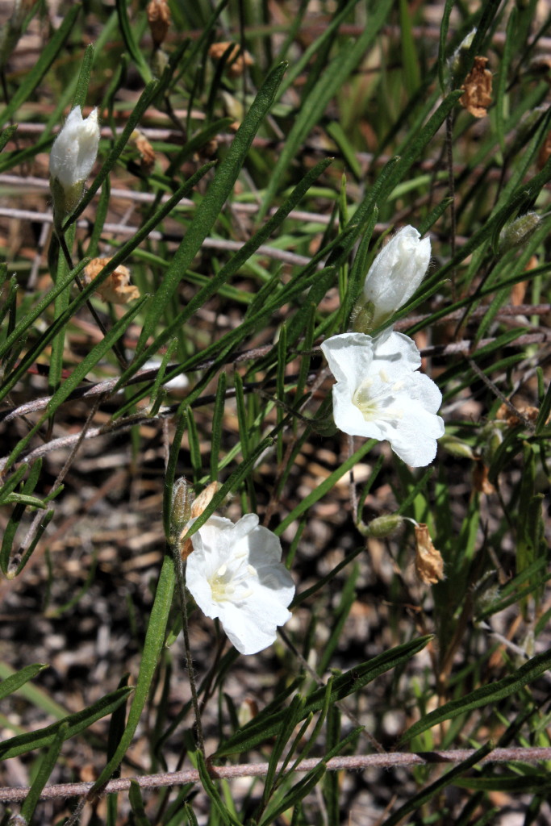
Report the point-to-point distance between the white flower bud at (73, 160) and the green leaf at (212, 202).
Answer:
roughly 2.5 cm
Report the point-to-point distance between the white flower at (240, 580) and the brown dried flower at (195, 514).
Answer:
roughly 1.8 cm
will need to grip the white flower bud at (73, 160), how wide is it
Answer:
Approximately 0.7 cm.
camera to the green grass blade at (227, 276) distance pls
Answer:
It's 18.1 cm away.
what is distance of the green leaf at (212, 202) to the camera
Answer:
Its depth is about 17.8 cm.
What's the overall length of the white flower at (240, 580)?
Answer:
2.5 cm or so.
